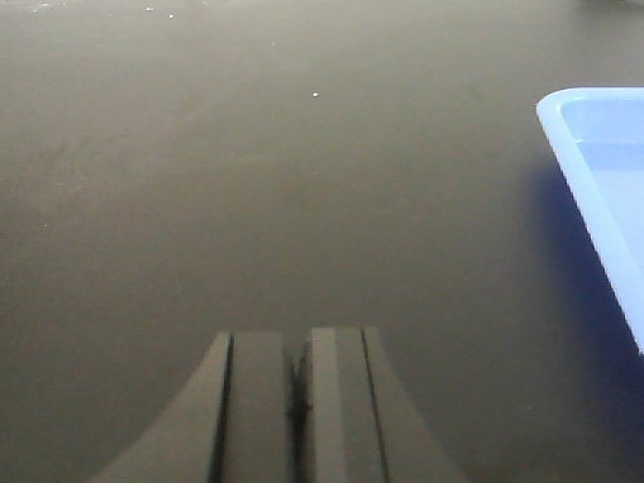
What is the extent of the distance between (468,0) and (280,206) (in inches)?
16.43

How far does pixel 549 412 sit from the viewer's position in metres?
0.260

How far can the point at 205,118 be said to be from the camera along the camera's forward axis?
47.7cm

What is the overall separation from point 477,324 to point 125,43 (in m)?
0.468

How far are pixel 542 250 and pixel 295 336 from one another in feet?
0.465

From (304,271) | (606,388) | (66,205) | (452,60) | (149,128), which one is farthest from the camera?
(452,60)

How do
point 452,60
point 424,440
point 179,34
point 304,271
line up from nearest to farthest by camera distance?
1. point 424,440
2. point 304,271
3. point 452,60
4. point 179,34

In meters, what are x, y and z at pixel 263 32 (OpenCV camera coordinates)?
(-0.058, -0.210, 0.620)

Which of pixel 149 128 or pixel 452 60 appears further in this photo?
pixel 452 60

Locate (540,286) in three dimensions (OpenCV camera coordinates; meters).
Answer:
(0.108, 0.022, 0.318)

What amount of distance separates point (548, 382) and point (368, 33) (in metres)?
0.429

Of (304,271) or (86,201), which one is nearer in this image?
(304,271)

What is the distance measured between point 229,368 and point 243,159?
0.337m

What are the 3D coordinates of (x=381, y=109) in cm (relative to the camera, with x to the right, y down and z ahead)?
(4.6, -10.2, 48.0)

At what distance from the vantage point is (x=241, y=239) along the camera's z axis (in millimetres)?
355

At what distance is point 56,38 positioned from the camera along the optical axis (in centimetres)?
62.2

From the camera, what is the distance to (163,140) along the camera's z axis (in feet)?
1.473

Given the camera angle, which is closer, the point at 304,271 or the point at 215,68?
the point at 304,271

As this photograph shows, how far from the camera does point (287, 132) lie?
1.492 feet

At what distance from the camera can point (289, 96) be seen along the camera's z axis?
502mm

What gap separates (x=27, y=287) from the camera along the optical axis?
32.6 cm

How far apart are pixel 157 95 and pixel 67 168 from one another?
0.400 feet

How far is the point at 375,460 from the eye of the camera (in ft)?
0.265
